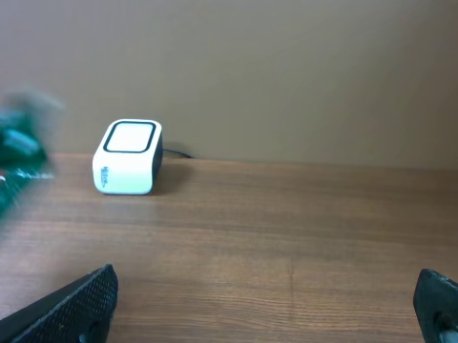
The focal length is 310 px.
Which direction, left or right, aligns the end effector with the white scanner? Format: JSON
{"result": "left"}
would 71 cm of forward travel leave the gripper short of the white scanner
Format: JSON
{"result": false}
